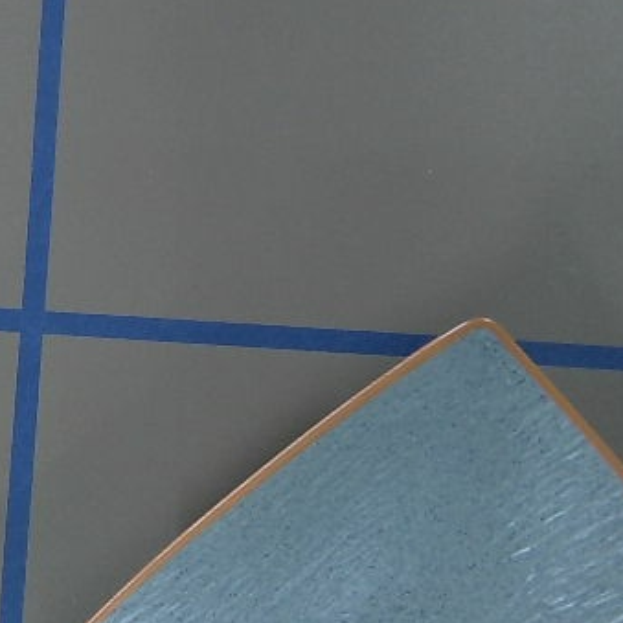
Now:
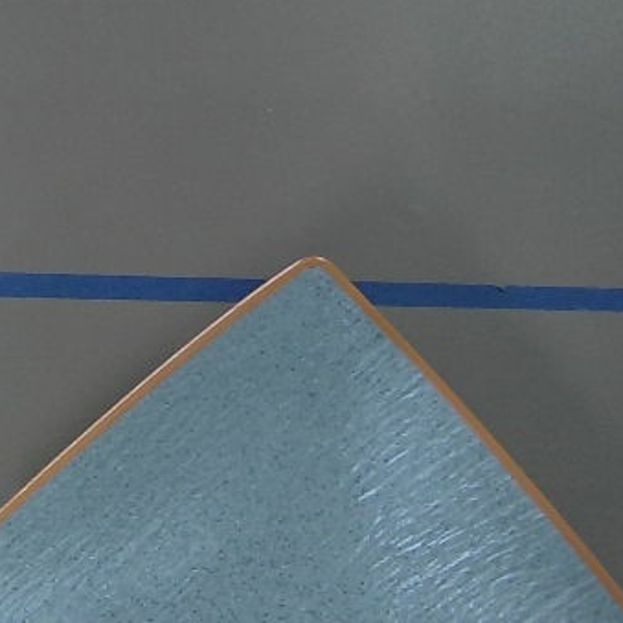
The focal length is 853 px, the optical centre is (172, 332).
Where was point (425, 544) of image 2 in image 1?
[578, 605]
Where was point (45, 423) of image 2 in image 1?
[202, 462]
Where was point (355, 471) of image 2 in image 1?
[510, 528]
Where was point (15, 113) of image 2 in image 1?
[188, 171]
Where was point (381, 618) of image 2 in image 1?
out of view
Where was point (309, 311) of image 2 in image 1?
[473, 371]
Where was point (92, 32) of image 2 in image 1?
[263, 97]
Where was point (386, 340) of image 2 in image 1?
[550, 402]
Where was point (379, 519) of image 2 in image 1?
[532, 576]
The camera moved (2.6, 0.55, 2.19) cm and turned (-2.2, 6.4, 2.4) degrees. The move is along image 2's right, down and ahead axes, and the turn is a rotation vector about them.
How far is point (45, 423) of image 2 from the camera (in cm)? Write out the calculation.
In image 1: (202, 462)
Lens distortion: small
Corrected for the turn = (202, 462) rotated by (2.2, -6.4, -2.4) degrees = (111, 429)
Parallax in x = 111 − 45 = 66 px
Pixels from centre = 111 − 172 = -61 px
Depth = (focal length × move right − pixels from centre × move ahead) ÷ parallax = (853 × 2.6 − (-61) × 2.19) ÷ 66 = (2217.8 − (-133.59)) ÷ 66 = 2351.39 ÷ 66 = 35.6 cm
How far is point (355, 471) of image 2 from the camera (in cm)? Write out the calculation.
In image 1: (510, 528)
Lens distortion: small
Corrected for the turn = (510, 528) rotated by (2.2, -6.4, -2.4) degrees = (409, 476)
Parallax in x = 409 − 355 = 54 px
Pixels from centre = 409 − 172 = 237 px
Depth = (focal length × move right − pixels from centre × move ahead) ÷ parallax = (853 × 2.6 − 237 × 2.19) ÷ 54 = (2217.8 − 519.03) ÷ 54 = 1698.77 ÷ 54 = 31.5 cm
